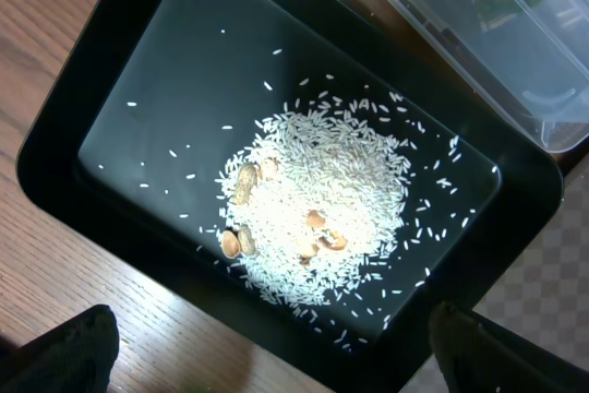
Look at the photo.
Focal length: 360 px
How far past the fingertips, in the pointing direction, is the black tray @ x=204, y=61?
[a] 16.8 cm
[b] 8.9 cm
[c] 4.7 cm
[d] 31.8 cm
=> a
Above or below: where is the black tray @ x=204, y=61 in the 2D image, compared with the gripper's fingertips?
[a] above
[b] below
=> a
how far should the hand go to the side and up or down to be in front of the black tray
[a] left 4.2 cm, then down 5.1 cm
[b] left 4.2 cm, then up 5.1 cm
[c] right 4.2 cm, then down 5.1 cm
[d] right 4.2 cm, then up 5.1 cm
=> b
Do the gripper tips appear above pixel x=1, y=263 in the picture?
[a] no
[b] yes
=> a
